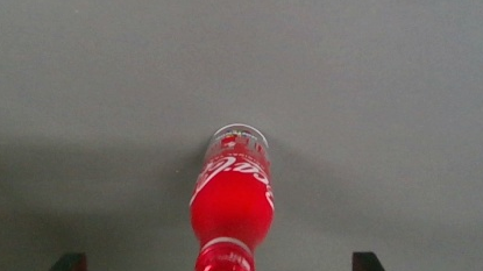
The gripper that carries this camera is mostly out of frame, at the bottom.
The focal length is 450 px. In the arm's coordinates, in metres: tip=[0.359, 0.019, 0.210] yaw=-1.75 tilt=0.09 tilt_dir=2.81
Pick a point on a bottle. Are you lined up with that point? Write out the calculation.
Bottle: at (233, 197)
Spot straight below the gripper: (235, 115)
Gap right in the image ~ 0.003 m
Gap up in the image ~ -0.011 m
Image right, in the arm's axes = (cos(yaw), sin(yaw)) = (cos(-1.75), sin(-1.75)) = (-0.178, -0.984)
Image up, in the arm's axes = (-sin(yaw), cos(yaw)) = (0.984, -0.178)
Move = gap right * image right + gap up * image up = 0.003 * (-0.178, -0.984) + (-0.011) * (0.984, -0.178) = (-0.011, -0.001) m
New position = tip + move = (0.359, 0.019) + (-0.011, -0.001) = (0.348, 0.018) m
Distance to move = sqrt((-0.011)**2 + (-0.001)**2) = 0.011 m
Lined up (within 0.02 m)? 0.011 < 0.02, so yes
